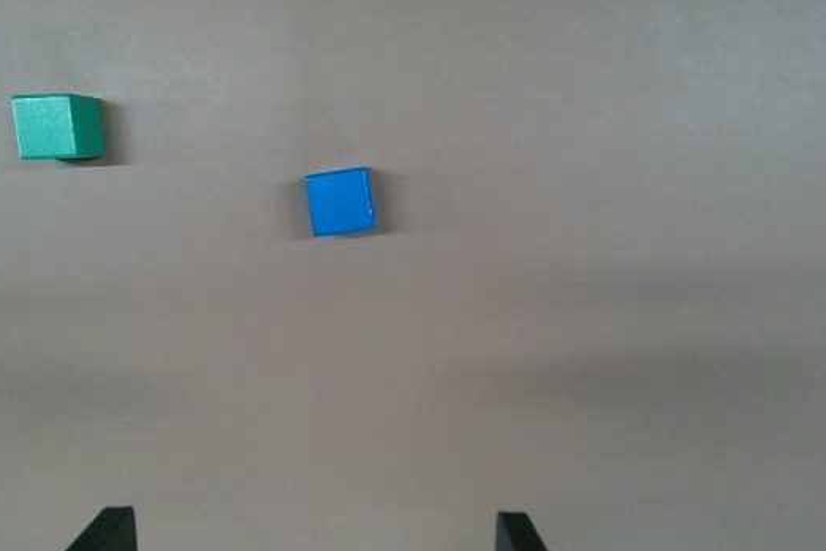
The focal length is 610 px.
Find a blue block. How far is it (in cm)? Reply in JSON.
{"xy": [337, 203], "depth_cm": 50.0}
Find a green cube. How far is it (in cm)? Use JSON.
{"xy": [57, 127], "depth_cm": 48.7}
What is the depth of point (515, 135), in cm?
52.2
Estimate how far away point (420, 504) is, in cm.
61.0
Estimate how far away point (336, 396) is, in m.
0.586
